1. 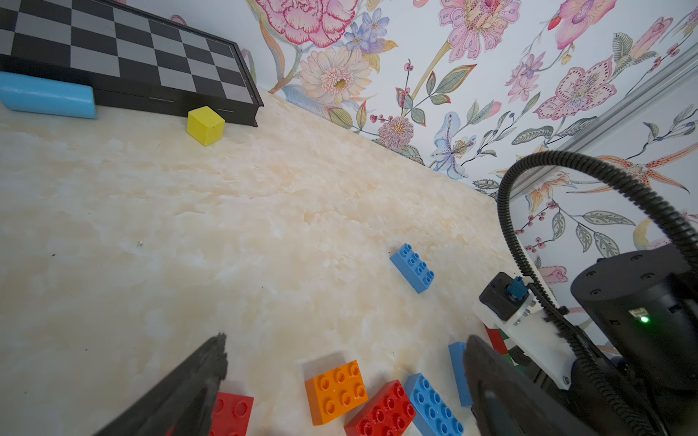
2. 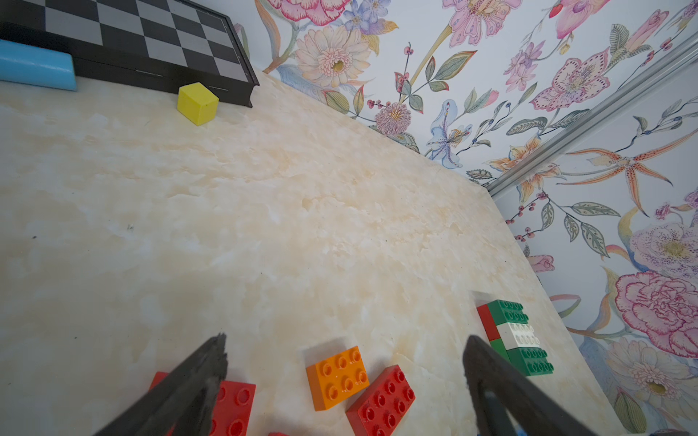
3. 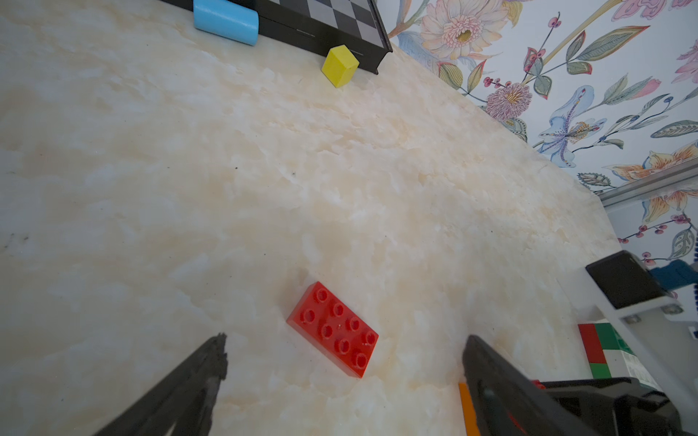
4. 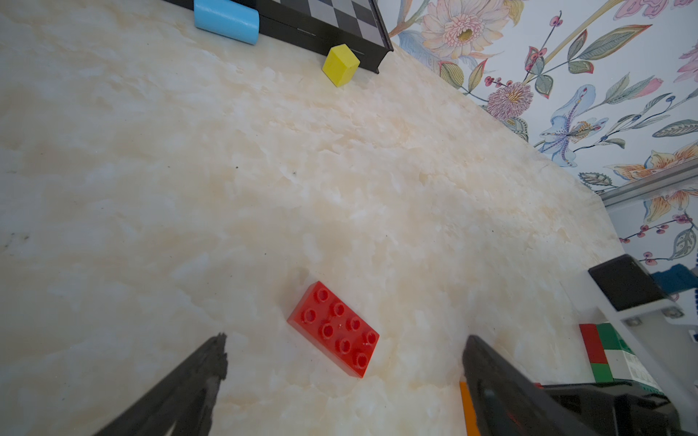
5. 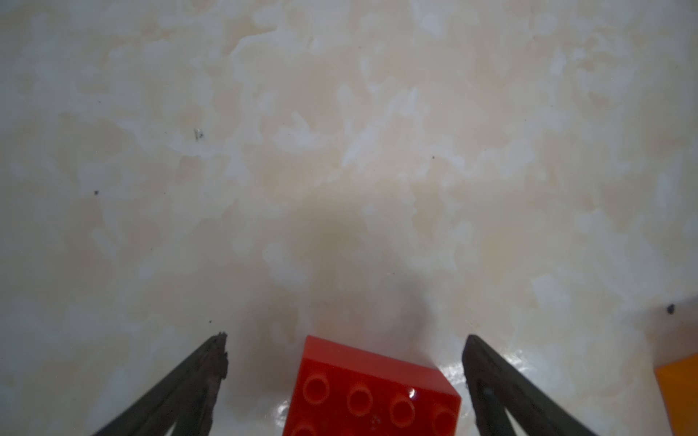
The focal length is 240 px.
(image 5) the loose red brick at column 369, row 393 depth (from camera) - 8.9 cm
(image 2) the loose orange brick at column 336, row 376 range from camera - 20.8 cm
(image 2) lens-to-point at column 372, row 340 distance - 26.9 cm
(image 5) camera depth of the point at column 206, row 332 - 10.7 cm
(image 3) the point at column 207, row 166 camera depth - 19.7 cm
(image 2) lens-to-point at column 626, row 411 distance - 49.9 cm
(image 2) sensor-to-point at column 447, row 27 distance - 45.0 cm
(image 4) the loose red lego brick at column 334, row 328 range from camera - 17.6 cm
